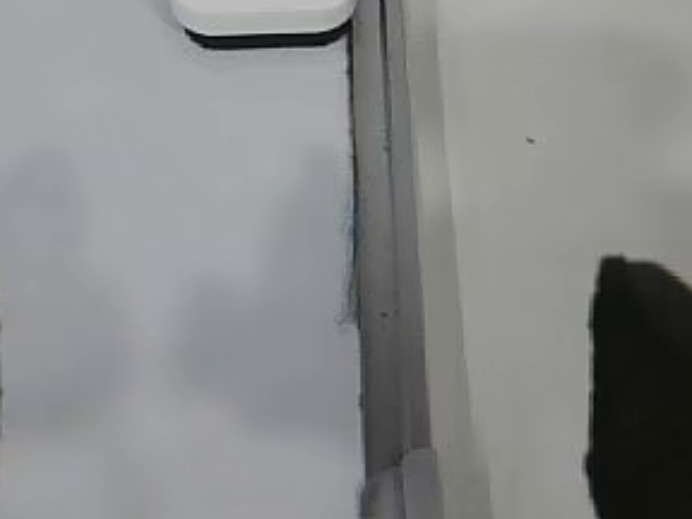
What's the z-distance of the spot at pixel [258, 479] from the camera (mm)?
297 millimeters
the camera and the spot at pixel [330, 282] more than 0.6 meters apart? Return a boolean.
false
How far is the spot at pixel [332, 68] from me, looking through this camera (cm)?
35.8 centimeters
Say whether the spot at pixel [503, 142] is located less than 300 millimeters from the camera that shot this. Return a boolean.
false
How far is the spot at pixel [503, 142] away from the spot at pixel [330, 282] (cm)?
7.6 centimeters
